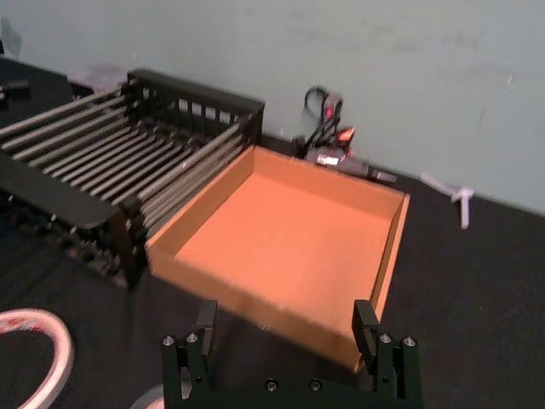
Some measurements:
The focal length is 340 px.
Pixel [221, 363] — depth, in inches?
10.0 inches
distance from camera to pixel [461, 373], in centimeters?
26.0 centimeters
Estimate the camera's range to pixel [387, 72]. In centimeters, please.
41.6 centimeters
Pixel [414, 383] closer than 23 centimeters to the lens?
yes
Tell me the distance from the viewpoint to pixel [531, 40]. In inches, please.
13.4 inches
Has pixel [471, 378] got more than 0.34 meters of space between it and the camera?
no
